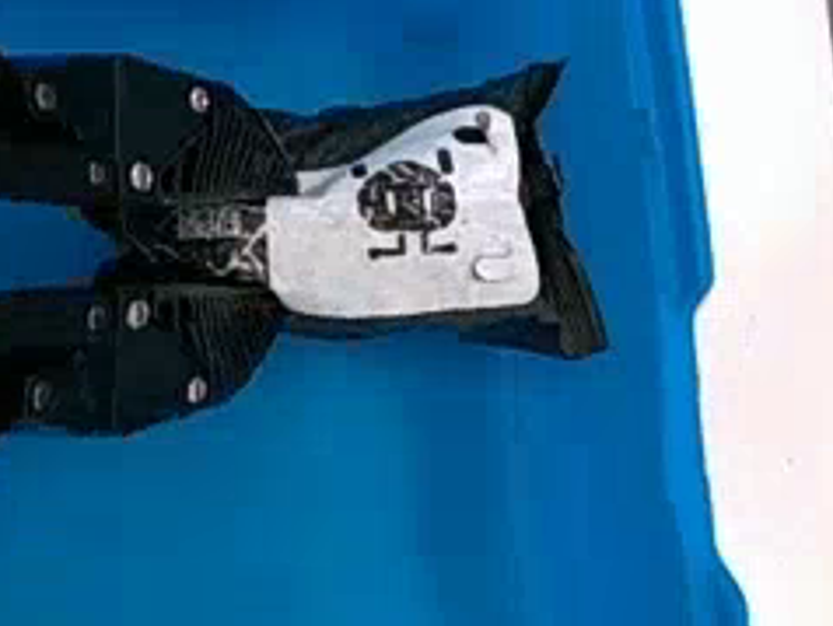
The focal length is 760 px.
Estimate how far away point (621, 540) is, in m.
0.228
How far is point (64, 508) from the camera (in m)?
0.187
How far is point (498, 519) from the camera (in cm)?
25.3
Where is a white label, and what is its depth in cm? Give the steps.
Pixel: (397, 236)
Edge pixels: (269, 226), (520, 203)
Size in the image = √((520 − 269)² + (226 − 203)²) = 252 px
True size ≈ 6.2 cm
Depth = focal length × true size ÷ size in the image = 760 × 6.2 ÷ 252 = 18.7 cm
